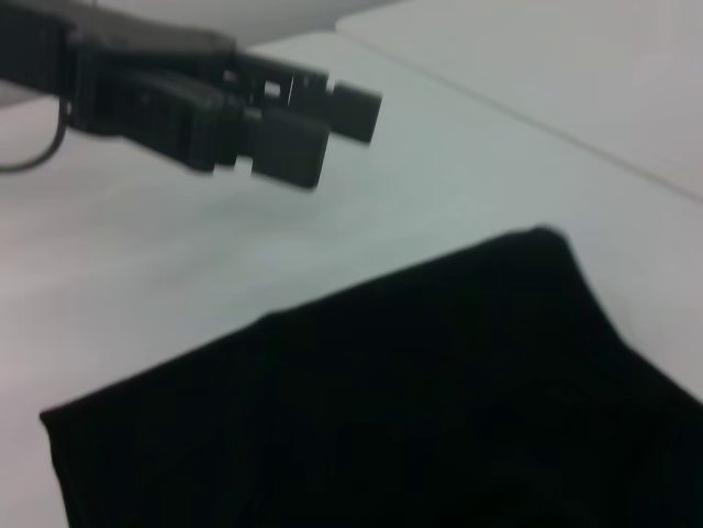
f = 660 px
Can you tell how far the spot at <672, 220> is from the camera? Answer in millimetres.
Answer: 372 millimetres
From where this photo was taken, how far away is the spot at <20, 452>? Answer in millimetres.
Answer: 273 millimetres
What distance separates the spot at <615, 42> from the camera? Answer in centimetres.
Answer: 59.6 centimetres
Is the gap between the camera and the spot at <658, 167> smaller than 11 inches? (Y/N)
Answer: N
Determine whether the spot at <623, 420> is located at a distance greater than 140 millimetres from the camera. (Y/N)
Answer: Y
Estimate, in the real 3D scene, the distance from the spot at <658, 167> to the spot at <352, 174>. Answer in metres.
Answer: 0.192 metres
